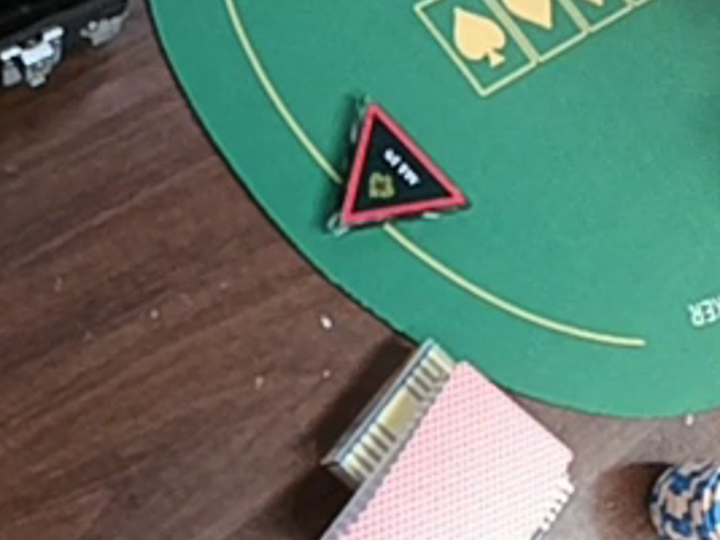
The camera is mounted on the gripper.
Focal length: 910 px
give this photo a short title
poker setup on a wooden surface
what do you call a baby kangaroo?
a baby kangaroo is called a joey.
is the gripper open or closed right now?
can't tell, since no part of the gripper is visible in the photo.
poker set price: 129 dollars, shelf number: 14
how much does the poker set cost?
129 dollars
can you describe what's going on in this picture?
a rounded green poker mat lies on a dark brown wooden surface, with a black and red triangular piece sitting on it. near the mat's edge there's a stack of cards with a pink patterned back, and some blue and white chips peek in at the right. part of a black case with metal latches shows in the top left corner.
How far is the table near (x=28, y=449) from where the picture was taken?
0.320 meters.
